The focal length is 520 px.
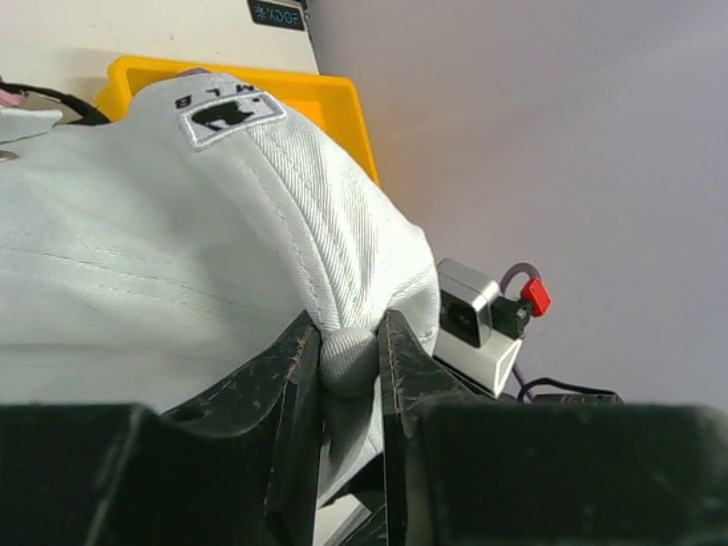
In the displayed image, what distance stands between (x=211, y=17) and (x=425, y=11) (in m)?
0.298

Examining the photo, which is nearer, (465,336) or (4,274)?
(4,274)

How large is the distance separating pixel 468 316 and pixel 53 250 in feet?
0.684

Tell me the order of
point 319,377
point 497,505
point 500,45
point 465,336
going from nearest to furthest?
point 497,505 → point 319,377 → point 465,336 → point 500,45

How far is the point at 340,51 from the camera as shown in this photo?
0.821 metres

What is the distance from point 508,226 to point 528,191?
0.058m

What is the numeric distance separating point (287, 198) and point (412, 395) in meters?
0.075

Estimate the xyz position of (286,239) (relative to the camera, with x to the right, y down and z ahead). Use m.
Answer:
(-0.021, -0.009, 0.140)

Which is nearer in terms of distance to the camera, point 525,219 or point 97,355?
point 97,355

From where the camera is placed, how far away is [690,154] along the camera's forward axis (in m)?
0.609

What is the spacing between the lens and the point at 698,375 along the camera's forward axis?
26.52 inches

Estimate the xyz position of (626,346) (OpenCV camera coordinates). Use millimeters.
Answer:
(362, 101, 711)

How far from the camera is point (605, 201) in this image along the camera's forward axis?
0.674 metres

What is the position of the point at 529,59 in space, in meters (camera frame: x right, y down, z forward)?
(0.219, -0.282, 0.676)

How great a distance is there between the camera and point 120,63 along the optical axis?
18.02 inches

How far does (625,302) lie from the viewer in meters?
0.696

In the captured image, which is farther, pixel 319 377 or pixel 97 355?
pixel 97 355

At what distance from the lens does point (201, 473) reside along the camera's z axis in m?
0.048

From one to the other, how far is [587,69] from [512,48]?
0.103 metres

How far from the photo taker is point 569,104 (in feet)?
2.183

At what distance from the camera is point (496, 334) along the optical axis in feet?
1.012

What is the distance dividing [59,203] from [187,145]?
0.052 metres

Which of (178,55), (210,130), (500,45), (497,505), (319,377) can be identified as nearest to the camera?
(497,505)
